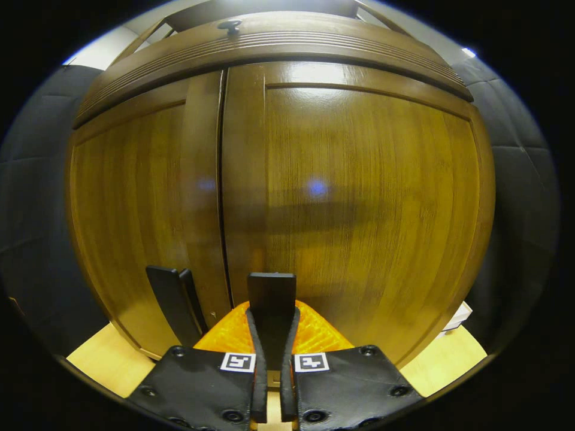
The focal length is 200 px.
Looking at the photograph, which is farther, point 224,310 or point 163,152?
point 224,310

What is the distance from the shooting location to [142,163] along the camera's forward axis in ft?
0.427

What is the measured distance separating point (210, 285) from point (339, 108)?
196 mm

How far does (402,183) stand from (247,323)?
0.155 meters

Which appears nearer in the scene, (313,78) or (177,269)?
(313,78)

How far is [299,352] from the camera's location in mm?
68

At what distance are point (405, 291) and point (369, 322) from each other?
0.165ft

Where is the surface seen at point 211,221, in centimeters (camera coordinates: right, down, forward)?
(-5.8, 0.5, 13.9)

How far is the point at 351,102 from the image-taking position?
0.379 ft

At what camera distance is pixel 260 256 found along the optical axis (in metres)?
0.142

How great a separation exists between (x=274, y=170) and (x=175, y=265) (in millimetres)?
130

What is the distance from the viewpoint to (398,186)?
0.417 feet

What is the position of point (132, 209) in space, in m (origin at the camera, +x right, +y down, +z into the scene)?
(-0.147, -0.008, 0.139)

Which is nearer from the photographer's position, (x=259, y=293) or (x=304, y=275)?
(x=259, y=293)

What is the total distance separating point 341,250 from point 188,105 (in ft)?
0.597

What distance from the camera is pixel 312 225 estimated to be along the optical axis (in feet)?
0.446

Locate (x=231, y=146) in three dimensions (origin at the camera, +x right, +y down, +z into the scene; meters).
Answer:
(-0.040, -0.057, 0.126)

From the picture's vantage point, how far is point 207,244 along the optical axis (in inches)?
5.62

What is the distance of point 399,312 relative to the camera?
15.2cm

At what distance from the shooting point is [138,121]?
0.120 metres

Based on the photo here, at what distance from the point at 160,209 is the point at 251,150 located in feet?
0.317
